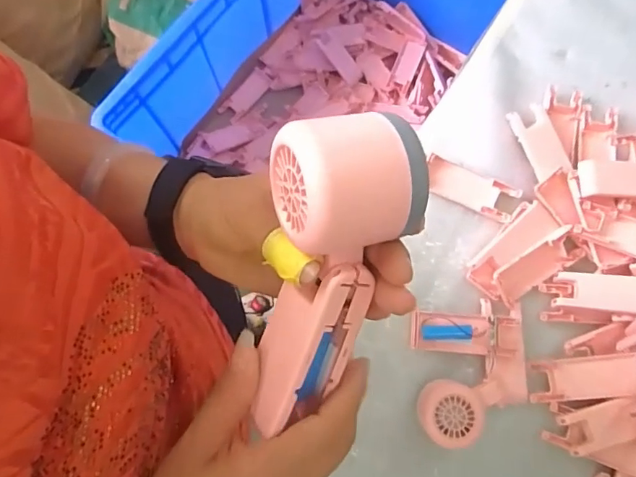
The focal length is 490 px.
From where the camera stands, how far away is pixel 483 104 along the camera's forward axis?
55.5cm

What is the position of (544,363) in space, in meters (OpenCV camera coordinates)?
(0.226, 0.125, 0.487)

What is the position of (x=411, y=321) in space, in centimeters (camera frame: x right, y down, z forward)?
(9.6, 8.6, 50.3)

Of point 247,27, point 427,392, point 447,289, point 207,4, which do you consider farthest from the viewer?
point 247,27

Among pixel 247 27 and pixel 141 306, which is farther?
pixel 247 27

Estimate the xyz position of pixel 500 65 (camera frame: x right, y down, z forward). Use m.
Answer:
(0.211, -0.200, 0.565)

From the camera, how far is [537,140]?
1.725ft

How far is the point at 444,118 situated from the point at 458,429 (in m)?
0.33

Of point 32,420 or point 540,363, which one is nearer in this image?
point 32,420

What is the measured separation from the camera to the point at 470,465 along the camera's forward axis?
484mm

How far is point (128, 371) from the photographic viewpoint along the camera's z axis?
26.0 cm

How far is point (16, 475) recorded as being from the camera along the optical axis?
204 mm

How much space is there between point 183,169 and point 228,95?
0.61 metres

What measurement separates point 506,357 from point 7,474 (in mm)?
411

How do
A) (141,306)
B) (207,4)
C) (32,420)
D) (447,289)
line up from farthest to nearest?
(207,4)
(447,289)
(141,306)
(32,420)

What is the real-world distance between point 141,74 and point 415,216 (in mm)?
554

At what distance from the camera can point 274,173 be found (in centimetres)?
22.5

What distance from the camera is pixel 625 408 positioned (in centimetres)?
45.2

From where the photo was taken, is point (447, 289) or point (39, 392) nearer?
point (39, 392)

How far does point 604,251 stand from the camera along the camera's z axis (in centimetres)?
49.6

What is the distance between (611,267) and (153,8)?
3.734 feet

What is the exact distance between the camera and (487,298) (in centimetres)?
50.6

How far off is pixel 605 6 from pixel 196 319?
0.58 m
